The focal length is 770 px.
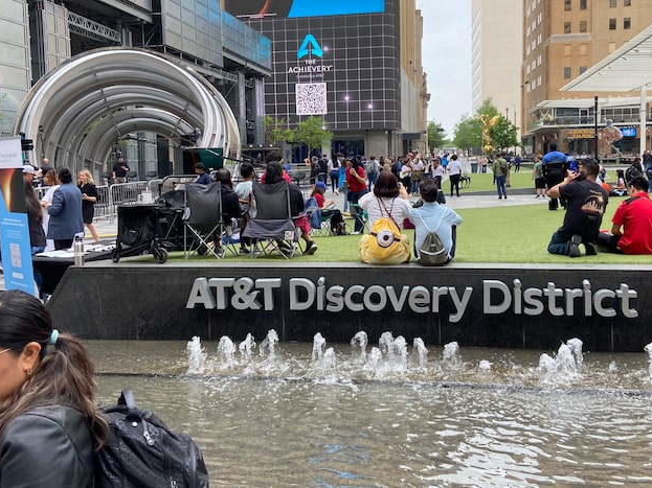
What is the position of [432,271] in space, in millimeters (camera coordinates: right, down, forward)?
(1249, 318, 8983)

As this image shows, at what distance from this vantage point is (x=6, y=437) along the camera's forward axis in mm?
2011

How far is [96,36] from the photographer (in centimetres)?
4152

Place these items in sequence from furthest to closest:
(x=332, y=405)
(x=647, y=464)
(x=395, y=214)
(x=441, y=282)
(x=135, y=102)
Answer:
1. (x=135, y=102)
2. (x=395, y=214)
3. (x=441, y=282)
4. (x=332, y=405)
5. (x=647, y=464)

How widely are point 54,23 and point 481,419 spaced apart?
3400cm

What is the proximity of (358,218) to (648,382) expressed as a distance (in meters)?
8.77

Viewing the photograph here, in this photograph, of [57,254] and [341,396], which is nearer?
[341,396]

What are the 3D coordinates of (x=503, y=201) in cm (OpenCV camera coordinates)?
(628, -151, 2700)

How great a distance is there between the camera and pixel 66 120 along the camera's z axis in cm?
2546

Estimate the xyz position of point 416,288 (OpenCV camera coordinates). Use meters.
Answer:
(1.05, 0.52, 8.96)

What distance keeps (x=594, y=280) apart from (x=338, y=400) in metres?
3.39

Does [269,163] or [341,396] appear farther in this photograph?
[269,163]

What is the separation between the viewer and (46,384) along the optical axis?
2.22 meters

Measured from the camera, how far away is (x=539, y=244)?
39.0ft

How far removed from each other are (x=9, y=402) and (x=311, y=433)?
4221 mm

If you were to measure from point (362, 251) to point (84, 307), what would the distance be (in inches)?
143

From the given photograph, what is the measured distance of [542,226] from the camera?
15998 mm

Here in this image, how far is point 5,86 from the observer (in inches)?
1208

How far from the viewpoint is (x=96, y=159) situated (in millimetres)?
31177

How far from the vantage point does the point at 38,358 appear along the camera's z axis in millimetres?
2319

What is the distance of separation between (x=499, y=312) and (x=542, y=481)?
3739 millimetres

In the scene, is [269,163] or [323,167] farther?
[323,167]

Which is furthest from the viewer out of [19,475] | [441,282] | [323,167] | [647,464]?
[323,167]
